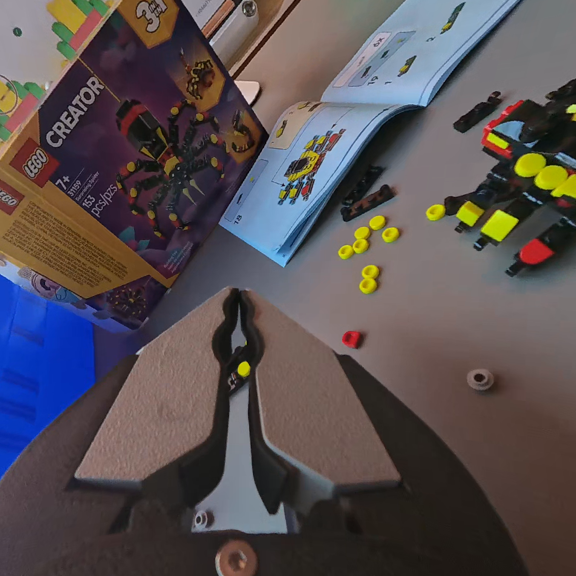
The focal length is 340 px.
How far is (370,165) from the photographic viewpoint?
22.8cm

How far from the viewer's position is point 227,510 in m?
0.15

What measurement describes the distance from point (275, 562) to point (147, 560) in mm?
19

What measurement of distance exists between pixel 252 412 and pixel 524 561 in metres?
0.10

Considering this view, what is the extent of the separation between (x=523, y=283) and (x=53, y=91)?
260 millimetres

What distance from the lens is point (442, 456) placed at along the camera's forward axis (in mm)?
71

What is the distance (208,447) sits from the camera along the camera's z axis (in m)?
0.07

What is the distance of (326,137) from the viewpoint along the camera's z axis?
0.798 ft

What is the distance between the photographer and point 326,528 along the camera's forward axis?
2.13 inches

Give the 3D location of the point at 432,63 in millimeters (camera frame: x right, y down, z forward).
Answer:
(85, -136, 247)

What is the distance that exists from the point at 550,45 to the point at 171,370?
9.90 inches

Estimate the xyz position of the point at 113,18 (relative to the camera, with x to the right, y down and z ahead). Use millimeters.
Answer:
(-107, -158, 209)

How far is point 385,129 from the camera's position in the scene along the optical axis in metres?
0.25

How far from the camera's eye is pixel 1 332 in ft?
0.68

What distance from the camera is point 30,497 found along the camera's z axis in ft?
0.17

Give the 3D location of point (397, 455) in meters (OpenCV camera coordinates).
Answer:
(0.021, 0.034, 0.070)

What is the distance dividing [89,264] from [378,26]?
308mm
